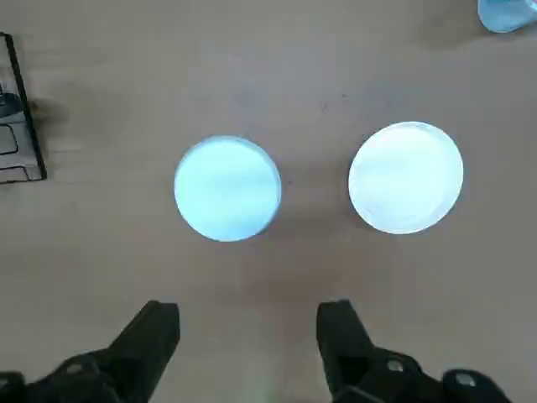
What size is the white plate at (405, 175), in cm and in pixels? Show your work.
Actual size ≈ 18.4 cm
Edges: (348, 177), (462, 177)
Size in pixels = 462 - 348 = 114 px
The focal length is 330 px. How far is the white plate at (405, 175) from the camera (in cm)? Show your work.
Depth = focal length × actual size / size in pixels = 330 × 18.4 / 114 = 53.3 cm
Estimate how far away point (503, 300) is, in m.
0.597
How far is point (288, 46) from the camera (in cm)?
49.1
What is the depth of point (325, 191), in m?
0.549
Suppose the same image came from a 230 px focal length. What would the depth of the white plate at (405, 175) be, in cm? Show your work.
Depth = focal length × actual size / size in pixels = 230 × 18.4 / 114 = 37.1 cm
